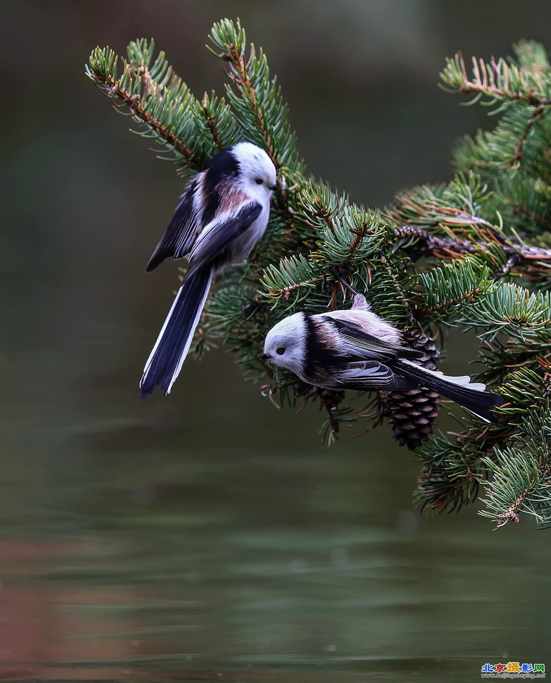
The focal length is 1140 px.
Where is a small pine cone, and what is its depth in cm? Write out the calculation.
Position in the image: (415, 401)
Endpoints: (408, 447), (423, 334)
Apparent size = sqrt((423 - 408)**2 + (447 - 334)**2) = 114 px
True size ~ 5.6 cm
Depth = focal length * true size / apparent size = 1140 * 5.6 / 114 = 56.0 cm
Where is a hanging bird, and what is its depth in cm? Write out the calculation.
Position in the image: (209, 246)
Endpoints: (146, 394), (252, 144)
Apparent size = sqrt((252 - 146)**2 + (394 - 144)**2) = 272 px
True size ~ 14.2 cm
Depth = focal length * true size / apparent size = 1140 * 14.2 / 272 = 59.5 cm
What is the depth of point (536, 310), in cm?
56.1
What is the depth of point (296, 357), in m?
0.528
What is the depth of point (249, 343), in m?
0.655
